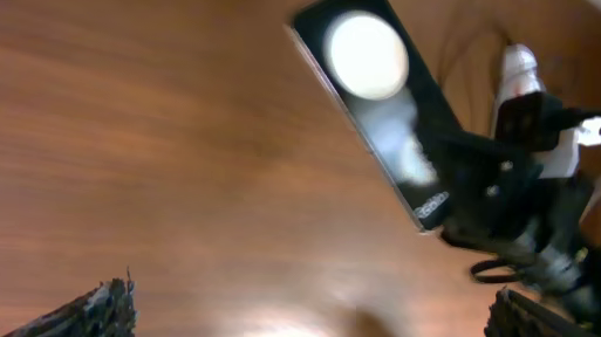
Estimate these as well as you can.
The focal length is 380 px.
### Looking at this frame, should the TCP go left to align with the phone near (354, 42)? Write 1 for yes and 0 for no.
0

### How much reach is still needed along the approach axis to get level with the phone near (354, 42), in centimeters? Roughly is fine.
About 17 centimeters along the axis.

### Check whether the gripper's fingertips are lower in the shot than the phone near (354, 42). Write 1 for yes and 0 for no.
1.

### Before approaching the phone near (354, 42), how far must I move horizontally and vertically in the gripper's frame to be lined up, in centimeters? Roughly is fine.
Move the gripper 2 centimeters to the right and 4 centimeters up.

